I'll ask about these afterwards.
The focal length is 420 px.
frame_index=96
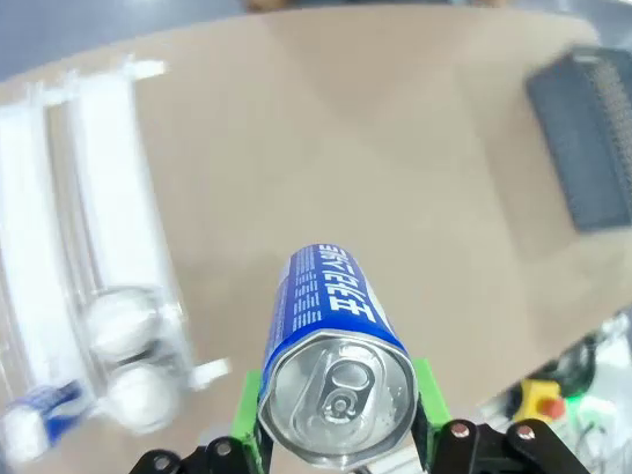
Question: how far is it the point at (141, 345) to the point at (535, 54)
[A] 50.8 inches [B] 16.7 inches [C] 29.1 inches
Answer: [C] 29.1 inches

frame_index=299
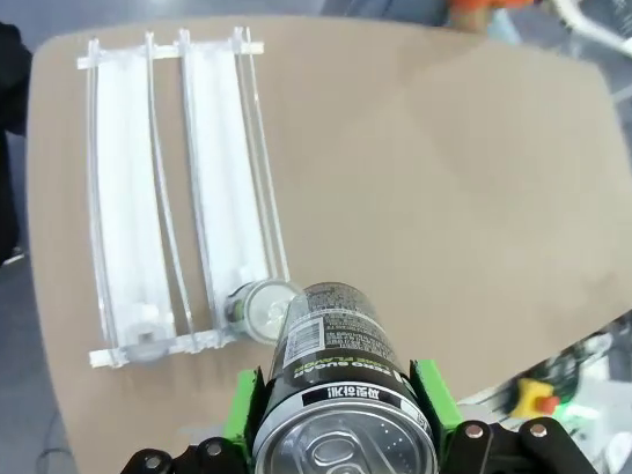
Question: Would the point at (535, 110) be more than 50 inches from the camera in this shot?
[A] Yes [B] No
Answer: [B] No

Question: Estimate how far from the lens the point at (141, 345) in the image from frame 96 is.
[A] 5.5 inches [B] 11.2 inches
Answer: [B] 11.2 inches

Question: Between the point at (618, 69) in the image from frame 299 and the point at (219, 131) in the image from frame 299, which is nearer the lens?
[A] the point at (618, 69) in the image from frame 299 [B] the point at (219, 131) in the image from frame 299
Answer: [B] the point at (219, 131) in the image from frame 299

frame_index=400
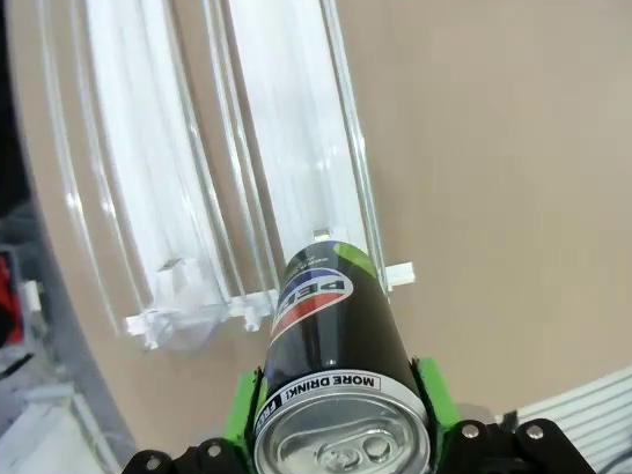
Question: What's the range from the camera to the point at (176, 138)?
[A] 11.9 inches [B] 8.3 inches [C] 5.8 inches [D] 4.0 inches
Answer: [A] 11.9 inches

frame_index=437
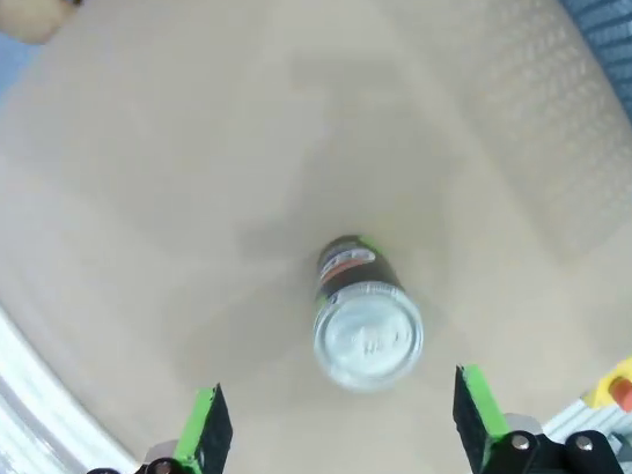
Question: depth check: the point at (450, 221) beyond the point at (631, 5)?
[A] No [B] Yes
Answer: [B] Yes

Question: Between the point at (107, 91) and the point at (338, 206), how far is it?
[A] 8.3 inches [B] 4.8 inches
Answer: [A] 8.3 inches

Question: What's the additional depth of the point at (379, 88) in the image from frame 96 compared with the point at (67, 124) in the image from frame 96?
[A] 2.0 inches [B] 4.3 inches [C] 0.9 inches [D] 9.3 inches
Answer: [B] 4.3 inches

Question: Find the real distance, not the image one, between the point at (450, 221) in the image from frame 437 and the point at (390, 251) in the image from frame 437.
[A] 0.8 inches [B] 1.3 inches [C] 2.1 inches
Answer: [C] 2.1 inches

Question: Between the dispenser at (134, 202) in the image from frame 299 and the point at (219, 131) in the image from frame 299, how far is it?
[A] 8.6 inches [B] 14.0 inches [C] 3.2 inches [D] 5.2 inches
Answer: [D] 5.2 inches

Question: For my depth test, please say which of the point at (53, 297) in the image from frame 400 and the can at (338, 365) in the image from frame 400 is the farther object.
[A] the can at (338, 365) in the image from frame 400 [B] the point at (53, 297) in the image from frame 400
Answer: [B] the point at (53, 297) in the image from frame 400

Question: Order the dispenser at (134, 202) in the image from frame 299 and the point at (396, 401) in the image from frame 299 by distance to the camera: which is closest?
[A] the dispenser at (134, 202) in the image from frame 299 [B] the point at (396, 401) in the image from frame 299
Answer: [B] the point at (396, 401) in the image from frame 299

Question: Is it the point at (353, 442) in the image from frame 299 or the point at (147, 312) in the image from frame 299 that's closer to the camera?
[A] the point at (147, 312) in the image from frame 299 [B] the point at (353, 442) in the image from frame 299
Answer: [B] the point at (353, 442) in the image from frame 299

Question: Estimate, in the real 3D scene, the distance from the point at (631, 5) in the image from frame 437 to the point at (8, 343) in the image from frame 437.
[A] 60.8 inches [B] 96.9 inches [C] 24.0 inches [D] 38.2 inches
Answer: [C] 24.0 inches

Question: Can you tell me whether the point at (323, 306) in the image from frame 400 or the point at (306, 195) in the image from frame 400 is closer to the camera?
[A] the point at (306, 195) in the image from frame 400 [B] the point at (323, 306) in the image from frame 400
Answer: [B] the point at (323, 306) in the image from frame 400

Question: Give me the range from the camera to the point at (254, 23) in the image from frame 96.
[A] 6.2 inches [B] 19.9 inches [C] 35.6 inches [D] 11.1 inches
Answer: [B] 19.9 inches

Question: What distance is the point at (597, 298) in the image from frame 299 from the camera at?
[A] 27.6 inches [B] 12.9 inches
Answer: [A] 27.6 inches

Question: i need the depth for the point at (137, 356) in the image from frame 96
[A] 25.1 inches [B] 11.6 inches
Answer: [B] 11.6 inches

